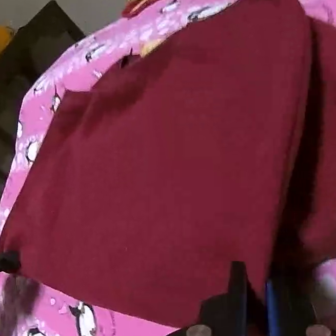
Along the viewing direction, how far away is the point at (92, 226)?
0.238 m.

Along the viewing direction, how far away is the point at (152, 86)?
0.275 m.

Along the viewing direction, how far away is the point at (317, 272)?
0.142 m.

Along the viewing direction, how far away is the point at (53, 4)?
1.641 m.

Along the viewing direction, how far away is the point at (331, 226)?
0.132 m.

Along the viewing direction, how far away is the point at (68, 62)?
0.504 m.

